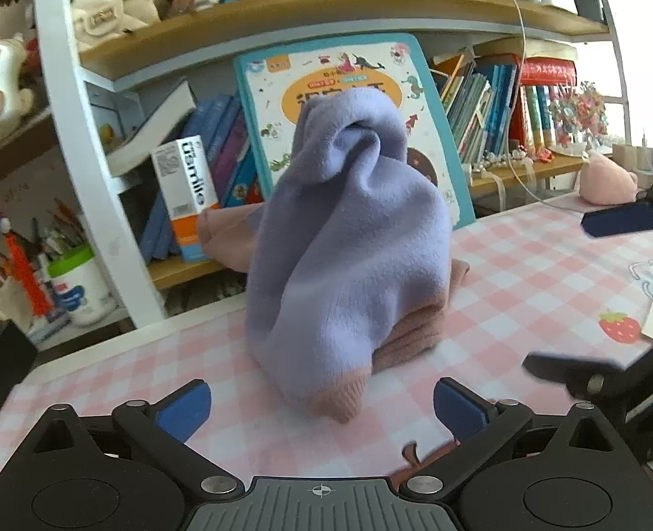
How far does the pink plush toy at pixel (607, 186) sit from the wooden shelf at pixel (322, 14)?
approx. 46.7 centimeters

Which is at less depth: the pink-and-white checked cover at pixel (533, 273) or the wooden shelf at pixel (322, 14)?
the pink-and-white checked cover

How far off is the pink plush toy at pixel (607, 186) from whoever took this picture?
approx. 38.5 centimeters

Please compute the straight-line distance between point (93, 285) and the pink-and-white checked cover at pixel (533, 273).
approx. 52.5 centimeters

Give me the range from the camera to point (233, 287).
approx. 45.2 centimeters

